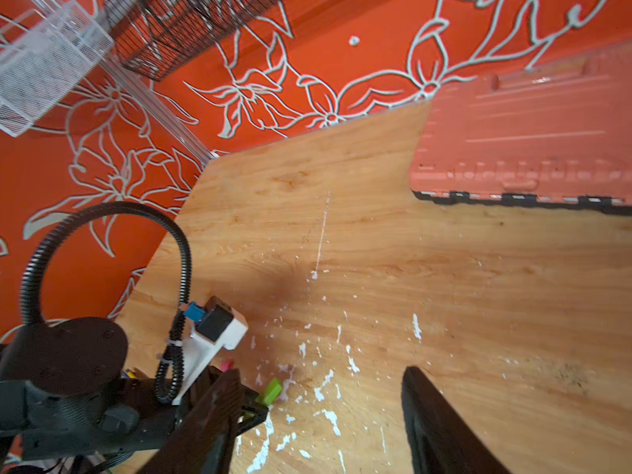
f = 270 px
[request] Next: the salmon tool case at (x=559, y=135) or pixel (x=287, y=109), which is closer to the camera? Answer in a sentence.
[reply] The salmon tool case at (x=559, y=135) is the nearer one.
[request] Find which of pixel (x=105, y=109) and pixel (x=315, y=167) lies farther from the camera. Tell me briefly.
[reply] Looks like pixel (x=105, y=109).
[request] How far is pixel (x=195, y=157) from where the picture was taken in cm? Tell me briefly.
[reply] 92.1 cm or so.
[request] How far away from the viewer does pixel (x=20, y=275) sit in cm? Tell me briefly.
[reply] 59.2 cm from the camera.
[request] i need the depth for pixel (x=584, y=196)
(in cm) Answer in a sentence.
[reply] I'd say 26.4 cm.
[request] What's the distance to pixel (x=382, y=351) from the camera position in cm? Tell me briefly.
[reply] Depth: 32.3 cm.
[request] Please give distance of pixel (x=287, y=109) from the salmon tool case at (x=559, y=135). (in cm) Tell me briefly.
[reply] About 55.7 cm, straight-line.
